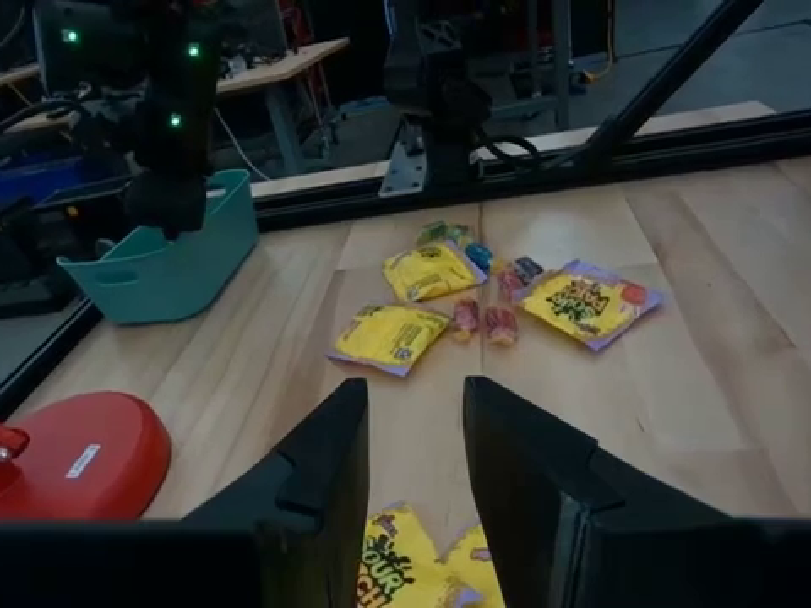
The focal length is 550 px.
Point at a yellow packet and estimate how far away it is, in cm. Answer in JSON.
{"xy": [431, 271], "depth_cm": 47.4}
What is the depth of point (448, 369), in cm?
37.8
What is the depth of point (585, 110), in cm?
317.6
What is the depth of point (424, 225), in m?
0.58
